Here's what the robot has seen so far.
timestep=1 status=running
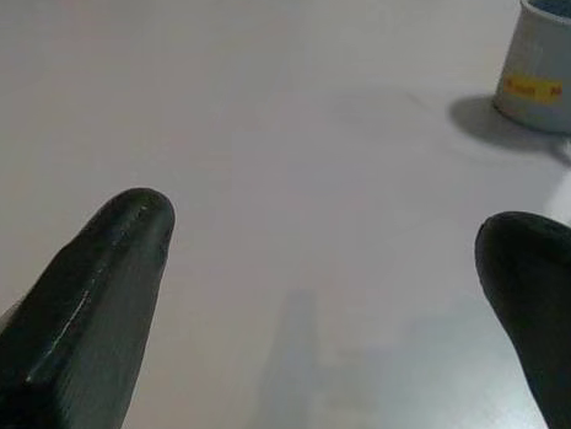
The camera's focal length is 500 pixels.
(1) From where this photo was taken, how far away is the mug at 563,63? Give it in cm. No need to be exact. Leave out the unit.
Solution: 32
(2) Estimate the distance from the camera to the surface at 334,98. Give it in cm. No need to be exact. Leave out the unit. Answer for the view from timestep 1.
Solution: 39
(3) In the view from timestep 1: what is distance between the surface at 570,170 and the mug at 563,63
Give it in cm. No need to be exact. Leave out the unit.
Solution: 7
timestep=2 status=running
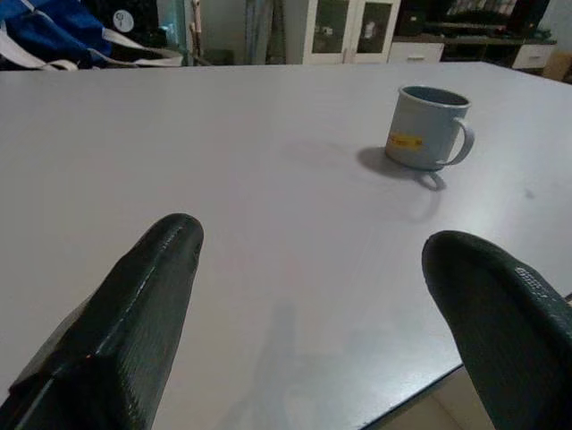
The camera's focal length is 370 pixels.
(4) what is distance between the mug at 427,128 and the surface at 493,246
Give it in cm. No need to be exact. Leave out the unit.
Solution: 35
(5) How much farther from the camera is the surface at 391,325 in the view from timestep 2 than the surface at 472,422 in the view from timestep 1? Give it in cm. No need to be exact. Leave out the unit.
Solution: 5
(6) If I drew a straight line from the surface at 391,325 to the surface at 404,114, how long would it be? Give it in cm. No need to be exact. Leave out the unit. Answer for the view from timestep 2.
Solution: 27
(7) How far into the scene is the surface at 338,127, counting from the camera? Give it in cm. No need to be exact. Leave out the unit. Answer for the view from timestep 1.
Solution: 35
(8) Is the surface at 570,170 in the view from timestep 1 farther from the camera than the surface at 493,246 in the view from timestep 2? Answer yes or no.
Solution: yes
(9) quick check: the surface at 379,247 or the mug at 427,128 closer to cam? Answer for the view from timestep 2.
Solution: surface at 379,247
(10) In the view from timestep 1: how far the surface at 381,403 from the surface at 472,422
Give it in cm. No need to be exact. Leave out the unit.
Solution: 3
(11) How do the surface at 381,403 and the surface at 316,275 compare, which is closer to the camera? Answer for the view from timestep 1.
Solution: surface at 381,403
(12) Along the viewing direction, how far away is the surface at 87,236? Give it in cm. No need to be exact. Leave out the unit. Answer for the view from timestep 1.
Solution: 8
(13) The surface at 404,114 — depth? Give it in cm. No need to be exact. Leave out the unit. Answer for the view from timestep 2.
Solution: 42
